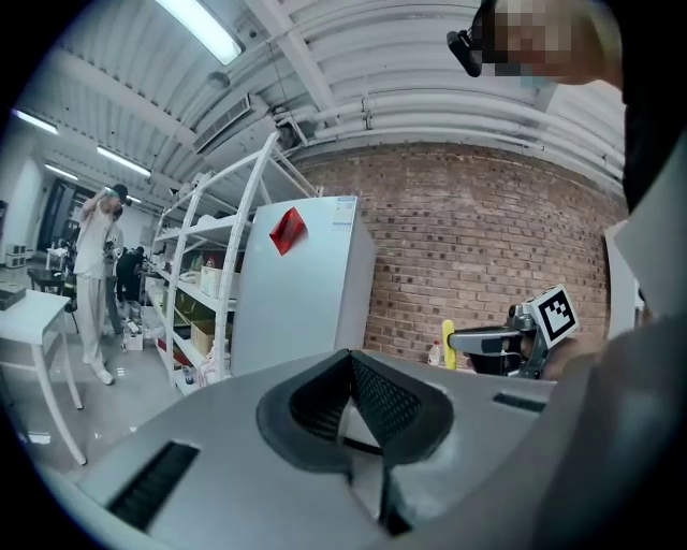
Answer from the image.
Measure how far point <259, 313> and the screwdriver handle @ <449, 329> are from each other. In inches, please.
About 26.2 inches
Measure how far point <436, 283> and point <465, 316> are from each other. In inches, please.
About 11.2 inches
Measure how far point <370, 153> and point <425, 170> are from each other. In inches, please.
About 21.3 inches
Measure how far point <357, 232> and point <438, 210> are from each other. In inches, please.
About 31.1 inches
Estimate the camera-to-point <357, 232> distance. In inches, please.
About 24.1 inches
